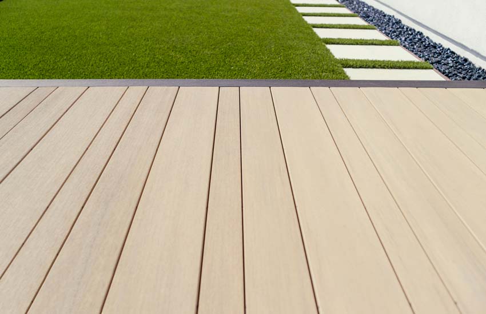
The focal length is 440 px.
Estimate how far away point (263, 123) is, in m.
1.780
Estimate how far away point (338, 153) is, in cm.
163.1
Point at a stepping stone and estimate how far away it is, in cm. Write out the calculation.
Position in the image: (393, 75)
Edge pixels: (344, 70), (445, 79)
Apparent size = √((445 − 344)² + (79 − 70)²) = 101 px
Real size ≈ 55.0 cm
Depth = focal length × real size / apparent size = 440 × 55.0 / 101 = 239.6 cm
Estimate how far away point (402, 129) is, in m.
1.760
